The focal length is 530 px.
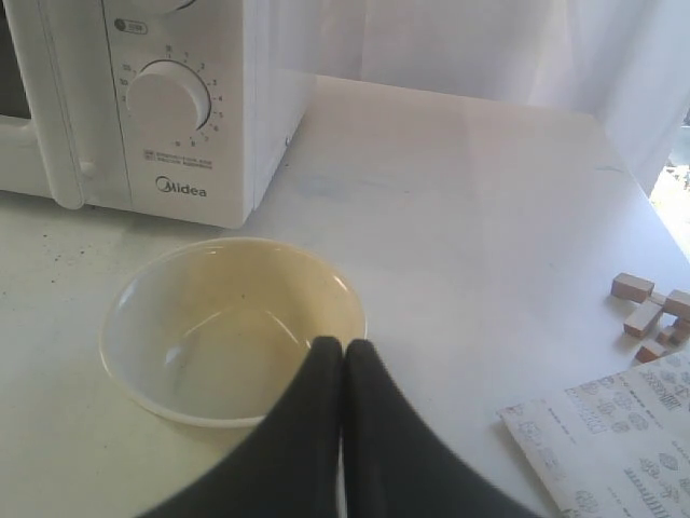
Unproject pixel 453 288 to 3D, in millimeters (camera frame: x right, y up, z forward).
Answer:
(82, -38, 396)

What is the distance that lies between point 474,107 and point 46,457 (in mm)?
585

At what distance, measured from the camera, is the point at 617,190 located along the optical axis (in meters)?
0.541

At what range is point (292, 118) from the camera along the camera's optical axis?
51.9cm

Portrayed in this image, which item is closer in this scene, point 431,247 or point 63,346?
point 63,346

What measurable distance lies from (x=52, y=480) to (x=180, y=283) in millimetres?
112

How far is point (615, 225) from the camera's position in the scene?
0.490 meters

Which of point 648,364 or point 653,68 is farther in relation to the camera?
point 653,68

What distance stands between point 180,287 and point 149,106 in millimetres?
111

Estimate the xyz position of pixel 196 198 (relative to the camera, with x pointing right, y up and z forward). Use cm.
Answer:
(-10.5, 2.8, 38.1)

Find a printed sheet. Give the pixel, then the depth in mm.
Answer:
(615, 442), 298 mm

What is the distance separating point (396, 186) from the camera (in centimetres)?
50.5

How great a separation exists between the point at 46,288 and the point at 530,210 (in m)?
0.399

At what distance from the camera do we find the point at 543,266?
0.429 meters

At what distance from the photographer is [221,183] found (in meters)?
0.371

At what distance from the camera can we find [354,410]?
0.287ft

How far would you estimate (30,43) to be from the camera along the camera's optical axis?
0.312 meters

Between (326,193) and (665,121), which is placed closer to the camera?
(326,193)
